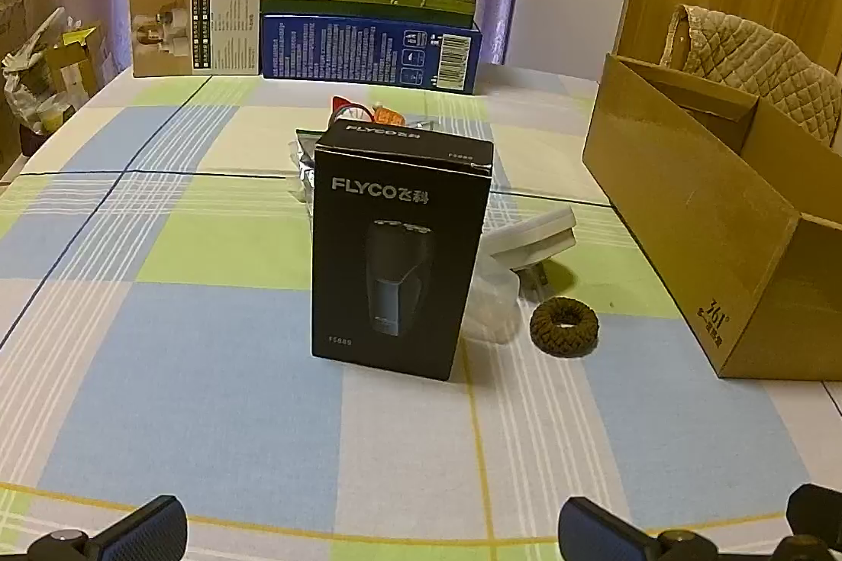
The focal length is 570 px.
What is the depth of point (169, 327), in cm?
33.5
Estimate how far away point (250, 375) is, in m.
0.31
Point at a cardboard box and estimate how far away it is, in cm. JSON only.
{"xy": [794, 270], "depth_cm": 27.5}
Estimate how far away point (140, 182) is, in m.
0.47
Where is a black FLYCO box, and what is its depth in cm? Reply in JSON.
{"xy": [399, 198], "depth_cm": 24.8}
